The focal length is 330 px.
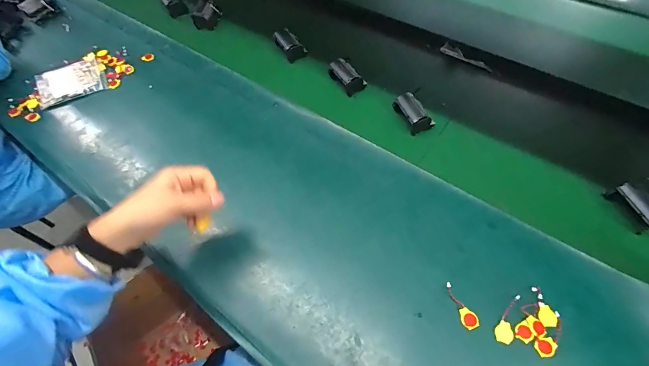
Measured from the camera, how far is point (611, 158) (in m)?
0.639

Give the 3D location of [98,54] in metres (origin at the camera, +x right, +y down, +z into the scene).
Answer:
(-0.505, -0.287, 0.741)

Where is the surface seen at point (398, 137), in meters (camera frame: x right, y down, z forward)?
(0.134, -0.081, 0.598)

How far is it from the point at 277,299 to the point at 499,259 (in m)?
0.301

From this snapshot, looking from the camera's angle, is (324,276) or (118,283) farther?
(324,276)

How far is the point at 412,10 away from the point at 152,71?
0.687 metres

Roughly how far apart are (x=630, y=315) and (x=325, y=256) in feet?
1.249

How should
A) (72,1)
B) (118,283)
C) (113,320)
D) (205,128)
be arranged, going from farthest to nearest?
(113,320), (72,1), (205,128), (118,283)

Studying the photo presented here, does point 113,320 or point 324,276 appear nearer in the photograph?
point 324,276

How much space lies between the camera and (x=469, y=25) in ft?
2.801

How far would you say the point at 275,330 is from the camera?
1.385 feet

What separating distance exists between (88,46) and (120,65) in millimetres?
134

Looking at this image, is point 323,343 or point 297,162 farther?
point 297,162

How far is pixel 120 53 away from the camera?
2.411 ft

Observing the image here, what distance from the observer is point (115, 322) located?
3.564 feet

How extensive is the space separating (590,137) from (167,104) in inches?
32.83

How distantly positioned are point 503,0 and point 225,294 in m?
0.894

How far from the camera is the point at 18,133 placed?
2.129 feet

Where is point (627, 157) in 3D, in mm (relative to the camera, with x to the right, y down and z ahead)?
(572, -47, 625)

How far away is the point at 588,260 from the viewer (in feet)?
1.412

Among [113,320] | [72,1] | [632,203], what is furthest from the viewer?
[113,320]

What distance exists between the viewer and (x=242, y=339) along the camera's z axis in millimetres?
420

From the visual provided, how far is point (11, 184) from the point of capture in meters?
0.832
